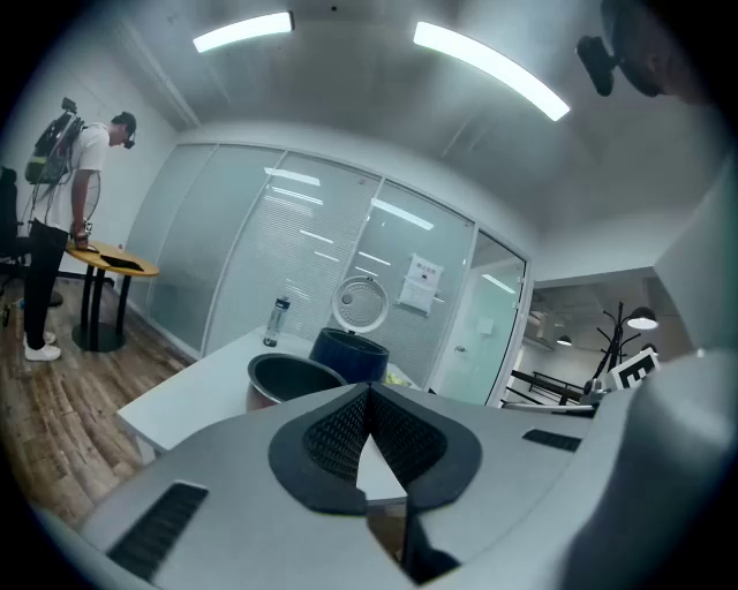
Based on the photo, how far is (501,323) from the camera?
180.3 centimetres

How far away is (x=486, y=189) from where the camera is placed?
165.6 cm

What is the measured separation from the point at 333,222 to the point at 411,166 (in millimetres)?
1060

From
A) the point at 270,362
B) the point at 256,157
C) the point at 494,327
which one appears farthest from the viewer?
the point at 494,327

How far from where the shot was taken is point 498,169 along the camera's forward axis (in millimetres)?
1551

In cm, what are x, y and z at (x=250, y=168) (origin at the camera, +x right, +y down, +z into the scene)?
(-121.6, -135.3, 138.8)

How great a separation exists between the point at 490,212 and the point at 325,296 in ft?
6.693

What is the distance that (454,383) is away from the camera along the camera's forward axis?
212.4cm

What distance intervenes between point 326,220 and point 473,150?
1.950 meters

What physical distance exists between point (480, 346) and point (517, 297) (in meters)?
0.756

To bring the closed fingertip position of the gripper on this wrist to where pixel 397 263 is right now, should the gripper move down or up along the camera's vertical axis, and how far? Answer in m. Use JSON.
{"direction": "up", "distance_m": 0.355}

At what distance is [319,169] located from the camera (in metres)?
1.479

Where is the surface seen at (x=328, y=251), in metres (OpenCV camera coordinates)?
(-0.330, -0.390, 1.454)

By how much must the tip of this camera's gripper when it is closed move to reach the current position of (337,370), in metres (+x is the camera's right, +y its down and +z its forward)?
(-0.096, 0.169, 0.389)

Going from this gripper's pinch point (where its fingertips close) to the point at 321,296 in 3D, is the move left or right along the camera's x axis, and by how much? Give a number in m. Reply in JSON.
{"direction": "left", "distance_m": 0.388}

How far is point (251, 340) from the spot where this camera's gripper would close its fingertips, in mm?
861

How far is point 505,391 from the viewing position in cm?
159.6

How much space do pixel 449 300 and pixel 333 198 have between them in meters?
1.444

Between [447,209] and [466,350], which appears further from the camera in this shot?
[466,350]

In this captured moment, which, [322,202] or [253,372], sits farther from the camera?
[322,202]

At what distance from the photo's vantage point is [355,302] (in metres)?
0.788

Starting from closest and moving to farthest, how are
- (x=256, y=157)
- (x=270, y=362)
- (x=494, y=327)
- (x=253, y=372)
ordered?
(x=253, y=372) → (x=270, y=362) → (x=256, y=157) → (x=494, y=327)

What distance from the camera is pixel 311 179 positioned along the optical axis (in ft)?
4.805

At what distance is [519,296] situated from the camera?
1717 mm

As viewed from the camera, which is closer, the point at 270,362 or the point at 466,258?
the point at 270,362

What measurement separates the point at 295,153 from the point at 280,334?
5.940 ft

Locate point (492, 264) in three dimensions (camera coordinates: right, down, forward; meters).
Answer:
(1.504, -0.388, 1.794)
